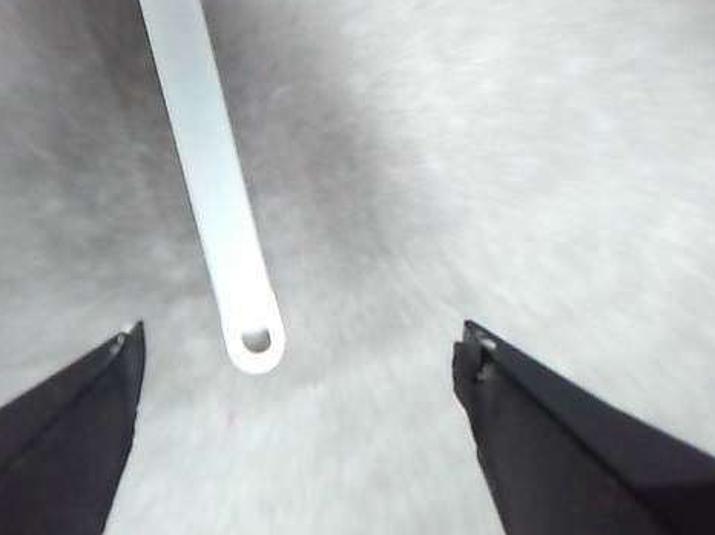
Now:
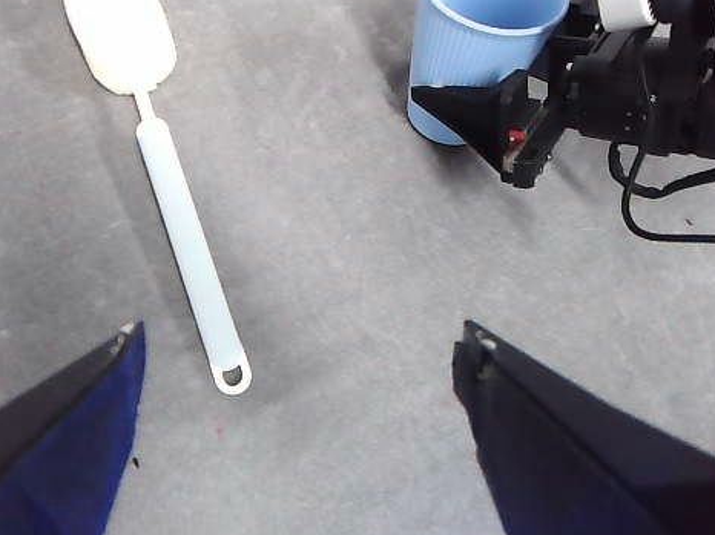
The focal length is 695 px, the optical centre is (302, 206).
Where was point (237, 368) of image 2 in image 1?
[262, 331]
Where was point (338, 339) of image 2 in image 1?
[420, 287]
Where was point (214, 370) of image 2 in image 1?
[227, 333]
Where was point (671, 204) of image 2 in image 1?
out of view
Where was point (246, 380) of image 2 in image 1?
[276, 348]
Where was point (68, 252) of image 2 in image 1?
[4, 116]
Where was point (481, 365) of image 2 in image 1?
on the gripper
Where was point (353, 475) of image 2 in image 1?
[420, 492]
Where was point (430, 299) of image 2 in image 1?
[568, 231]
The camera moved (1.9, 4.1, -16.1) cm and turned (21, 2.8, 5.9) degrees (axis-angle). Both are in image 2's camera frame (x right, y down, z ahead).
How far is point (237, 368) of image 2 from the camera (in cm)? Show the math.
Same point in image 1: (262, 331)
Lens distortion: small
Without the rotation = (262, 331) rotated by (-21, -2.8, -5.9) degrees = (249, 634)
Disparity in y = 634 − 368 = 266 px
Pixels from centre = 634 − 206 = 428 px
Depth = (focal length × move down − pixels from centre × move ahead) / disparity = (695 × 4.1 − 428 × (-16.1)) / 266 = (2849.5 − (-6890.8)) / 266 = 9740.3 / 266 = 36.6 cm
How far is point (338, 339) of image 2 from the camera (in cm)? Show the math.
Same point in image 1: (420, 287)
Lens distortion: small
Without the rotation = (420, 287) rotated by (-21, -2.8, -5.9) degrees = (419, 555)
Disparity in y = 555 − 339 = 216 px
Pixels from centre = 555 − 206 = 349 px
Depth = (focal length × move down − pixels from centre × move ahead) / disparity = (695 × 4.1 − 349 × (-16.1)) / 216 = (2849.5 − (-5618.9)) / 216 = 8468.4 / 216 = 39.2 cm
